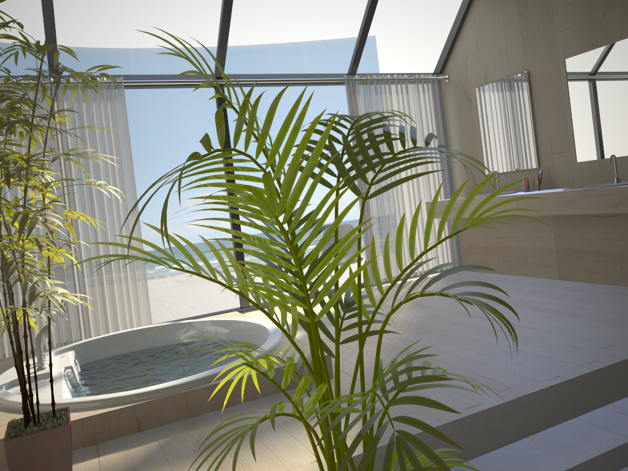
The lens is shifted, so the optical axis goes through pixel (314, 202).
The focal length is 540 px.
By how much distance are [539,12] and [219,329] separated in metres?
3.75

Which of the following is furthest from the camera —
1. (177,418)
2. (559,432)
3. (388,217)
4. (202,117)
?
(202,117)

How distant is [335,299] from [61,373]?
8.43 ft

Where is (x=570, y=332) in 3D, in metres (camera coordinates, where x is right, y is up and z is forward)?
(1.47, -0.74, 3.12)

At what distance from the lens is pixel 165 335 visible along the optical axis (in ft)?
12.8

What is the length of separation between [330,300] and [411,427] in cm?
130

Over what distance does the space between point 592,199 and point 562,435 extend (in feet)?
6.82

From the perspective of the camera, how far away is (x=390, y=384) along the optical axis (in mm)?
2614

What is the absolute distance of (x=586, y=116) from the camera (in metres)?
4.40

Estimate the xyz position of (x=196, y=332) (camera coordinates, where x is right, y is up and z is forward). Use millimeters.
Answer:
(-847, -932, 3916)

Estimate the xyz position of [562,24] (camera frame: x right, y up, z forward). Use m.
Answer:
(2.06, 1.48, 4.51)

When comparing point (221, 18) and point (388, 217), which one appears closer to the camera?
point (221, 18)

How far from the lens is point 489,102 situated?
5.30m

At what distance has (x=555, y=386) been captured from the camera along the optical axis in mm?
2369

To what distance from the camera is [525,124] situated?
4930 mm

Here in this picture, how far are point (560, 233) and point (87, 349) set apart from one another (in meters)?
3.80

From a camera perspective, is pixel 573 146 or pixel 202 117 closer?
pixel 573 146

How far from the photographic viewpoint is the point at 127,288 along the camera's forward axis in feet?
14.3

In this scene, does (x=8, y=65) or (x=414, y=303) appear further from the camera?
(x=8, y=65)

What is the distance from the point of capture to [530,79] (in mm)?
4861

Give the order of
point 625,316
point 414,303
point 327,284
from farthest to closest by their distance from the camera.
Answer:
point 414,303 > point 625,316 > point 327,284

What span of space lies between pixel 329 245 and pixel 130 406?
280 centimetres

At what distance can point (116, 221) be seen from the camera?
4376 millimetres
